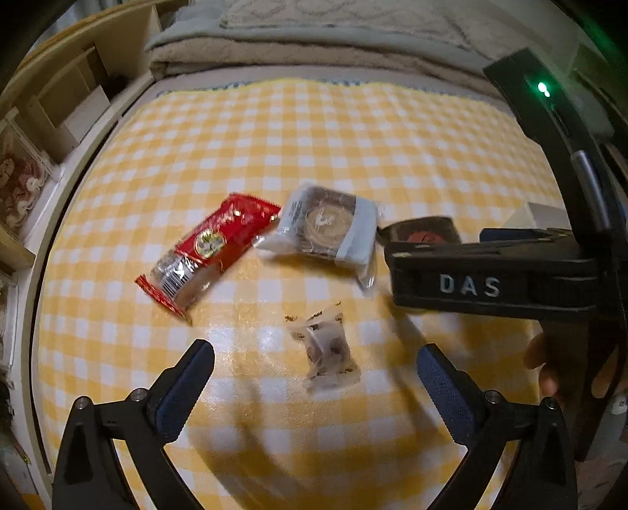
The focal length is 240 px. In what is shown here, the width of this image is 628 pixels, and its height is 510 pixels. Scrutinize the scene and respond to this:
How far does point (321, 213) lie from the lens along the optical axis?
0.206 metres

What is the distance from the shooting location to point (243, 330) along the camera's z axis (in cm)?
19.1

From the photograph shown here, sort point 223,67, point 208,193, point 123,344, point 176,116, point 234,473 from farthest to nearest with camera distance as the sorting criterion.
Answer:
point 223,67 → point 176,116 → point 208,193 → point 123,344 → point 234,473

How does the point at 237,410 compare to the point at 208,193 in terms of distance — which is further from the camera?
the point at 208,193

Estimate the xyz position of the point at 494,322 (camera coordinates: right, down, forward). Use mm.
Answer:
(180, 51, 184)

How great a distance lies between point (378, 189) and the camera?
24.6 cm

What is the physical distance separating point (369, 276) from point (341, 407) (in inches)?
4.37

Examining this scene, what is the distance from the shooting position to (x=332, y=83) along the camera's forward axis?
1.227 ft

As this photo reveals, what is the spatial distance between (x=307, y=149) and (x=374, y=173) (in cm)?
8.6

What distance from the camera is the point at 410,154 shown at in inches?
10.44

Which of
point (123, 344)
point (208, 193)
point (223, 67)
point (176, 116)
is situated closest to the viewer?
point (123, 344)

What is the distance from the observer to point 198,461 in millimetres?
143

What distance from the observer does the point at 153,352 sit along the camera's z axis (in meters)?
0.179

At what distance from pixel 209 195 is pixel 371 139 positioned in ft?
0.691

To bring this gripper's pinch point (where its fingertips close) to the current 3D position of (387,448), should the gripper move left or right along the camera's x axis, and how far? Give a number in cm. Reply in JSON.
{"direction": "right", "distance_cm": 6.3}

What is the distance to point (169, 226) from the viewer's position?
22.9cm

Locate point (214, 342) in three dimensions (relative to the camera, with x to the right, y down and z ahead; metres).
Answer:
(-0.078, 0.059, 0.186)

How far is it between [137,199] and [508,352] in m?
0.448

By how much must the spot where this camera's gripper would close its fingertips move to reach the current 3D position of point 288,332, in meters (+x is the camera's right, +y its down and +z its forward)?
(-0.016, 0.014, 0.060)

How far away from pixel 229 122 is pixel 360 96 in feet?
0.700

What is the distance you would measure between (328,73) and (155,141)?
0.378 meters

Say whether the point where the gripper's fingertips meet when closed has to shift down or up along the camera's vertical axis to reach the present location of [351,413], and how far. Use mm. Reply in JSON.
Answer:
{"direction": "down", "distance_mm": 76}

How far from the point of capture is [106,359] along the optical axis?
0.552ft

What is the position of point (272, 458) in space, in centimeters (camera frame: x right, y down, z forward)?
(-2.8, 14.8, 15.0)

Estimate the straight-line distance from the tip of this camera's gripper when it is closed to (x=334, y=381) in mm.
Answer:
71

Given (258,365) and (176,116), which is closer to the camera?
(258,365)
